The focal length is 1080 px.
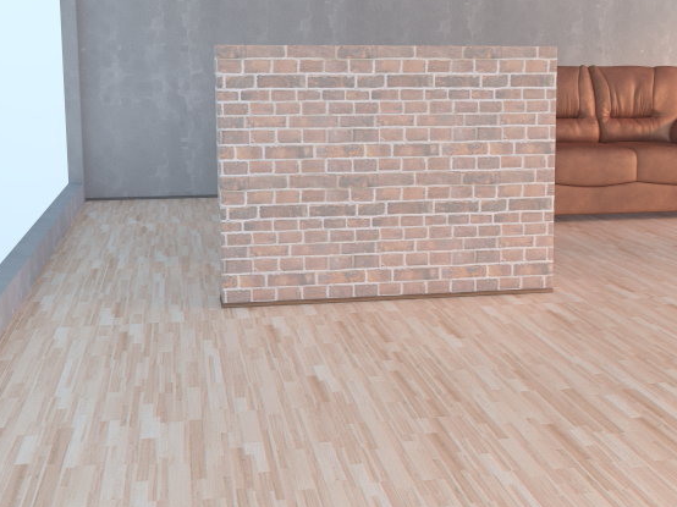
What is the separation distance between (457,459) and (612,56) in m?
6.20

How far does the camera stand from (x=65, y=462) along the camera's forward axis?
279 centimetres

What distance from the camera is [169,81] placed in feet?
25.7

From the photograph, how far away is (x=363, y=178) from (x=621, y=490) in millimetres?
2198

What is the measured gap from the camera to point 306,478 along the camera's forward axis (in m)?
2.64

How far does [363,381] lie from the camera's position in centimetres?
342

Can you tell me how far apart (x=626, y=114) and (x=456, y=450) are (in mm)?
5043

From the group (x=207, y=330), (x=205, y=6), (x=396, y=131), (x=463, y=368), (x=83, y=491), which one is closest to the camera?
(x=83, y=491)

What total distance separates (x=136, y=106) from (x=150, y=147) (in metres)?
0.30

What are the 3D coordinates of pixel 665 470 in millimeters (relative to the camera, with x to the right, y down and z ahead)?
(804, 536, 2627)

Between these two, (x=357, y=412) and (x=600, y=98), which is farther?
(x=600, y=98)

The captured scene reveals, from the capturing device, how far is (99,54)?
25.4ft

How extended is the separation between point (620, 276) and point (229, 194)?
188 centimetres

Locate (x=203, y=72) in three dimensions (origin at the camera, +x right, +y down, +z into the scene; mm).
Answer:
(-968, -1304, 7873)

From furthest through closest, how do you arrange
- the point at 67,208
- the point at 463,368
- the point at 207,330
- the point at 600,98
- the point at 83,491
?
1. the point at 600,98
2. the point at 67,208
3. the point at 207,330
4. the point at 463,368
5. the point at 83,491

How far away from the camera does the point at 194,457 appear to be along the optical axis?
9.20 feet

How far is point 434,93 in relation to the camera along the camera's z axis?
4438 millimetres

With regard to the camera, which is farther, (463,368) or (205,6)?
(205,6)

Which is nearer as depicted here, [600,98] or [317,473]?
[317,473]

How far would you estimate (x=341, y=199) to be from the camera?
176 inches

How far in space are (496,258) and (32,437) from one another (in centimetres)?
225

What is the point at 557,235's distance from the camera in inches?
243

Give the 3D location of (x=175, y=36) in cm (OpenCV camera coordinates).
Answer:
(-116, -155, 780)
